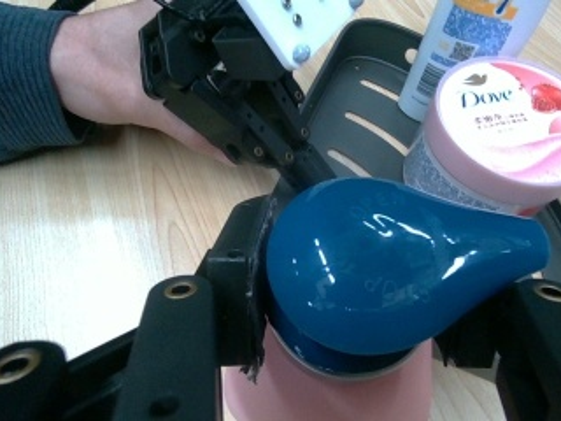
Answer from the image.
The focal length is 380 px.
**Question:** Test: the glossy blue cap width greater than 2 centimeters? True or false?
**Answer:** true

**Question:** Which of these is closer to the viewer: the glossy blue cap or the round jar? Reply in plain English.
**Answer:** The nearer one is the glossy blue cap.

